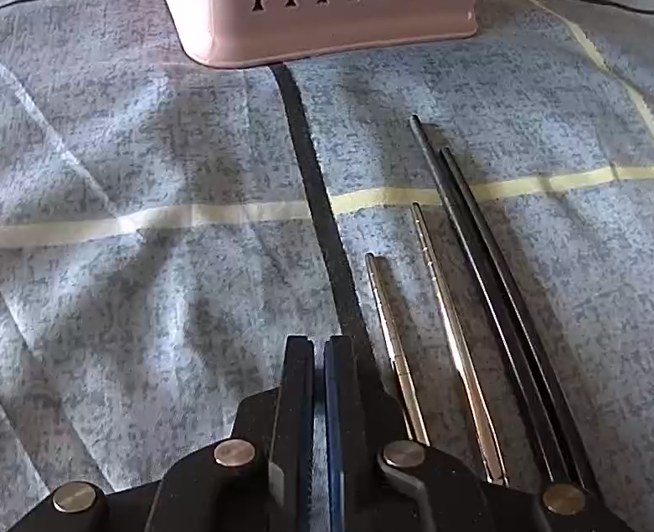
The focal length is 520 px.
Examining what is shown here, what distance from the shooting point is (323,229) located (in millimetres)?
152

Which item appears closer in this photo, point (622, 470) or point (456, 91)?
point (622, 470)

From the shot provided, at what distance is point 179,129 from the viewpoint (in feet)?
0.537

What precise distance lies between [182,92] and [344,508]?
0.149m

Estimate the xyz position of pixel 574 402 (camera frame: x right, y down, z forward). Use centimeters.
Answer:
(7.0, 4.0, 13.1)

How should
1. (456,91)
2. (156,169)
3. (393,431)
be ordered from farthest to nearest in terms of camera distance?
(456,91) → (156,169) → (393,431)

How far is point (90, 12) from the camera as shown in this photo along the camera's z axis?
0.203m

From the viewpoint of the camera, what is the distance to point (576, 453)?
0.122 metres

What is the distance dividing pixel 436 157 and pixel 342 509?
13.1cm

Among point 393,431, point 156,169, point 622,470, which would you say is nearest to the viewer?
point 393,431

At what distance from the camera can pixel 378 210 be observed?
0.158m

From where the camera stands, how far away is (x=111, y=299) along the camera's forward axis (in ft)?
0.427

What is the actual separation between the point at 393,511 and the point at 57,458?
0.081 meters

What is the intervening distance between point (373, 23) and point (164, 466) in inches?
7.48

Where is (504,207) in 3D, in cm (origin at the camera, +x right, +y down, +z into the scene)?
(6.0, -1.9, 16.7)

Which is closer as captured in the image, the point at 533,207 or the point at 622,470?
the point at 622,470

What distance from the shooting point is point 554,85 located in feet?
0.690

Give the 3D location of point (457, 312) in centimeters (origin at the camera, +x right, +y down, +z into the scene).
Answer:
(3.7, 1.4, 14.3)

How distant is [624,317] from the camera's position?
14.8 centimetres

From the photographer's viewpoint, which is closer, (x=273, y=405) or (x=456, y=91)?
(x=273, y=405)

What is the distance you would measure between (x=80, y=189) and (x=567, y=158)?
0.178 m

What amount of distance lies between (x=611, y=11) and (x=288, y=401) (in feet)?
1.079

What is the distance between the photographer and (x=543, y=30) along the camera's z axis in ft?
0.789
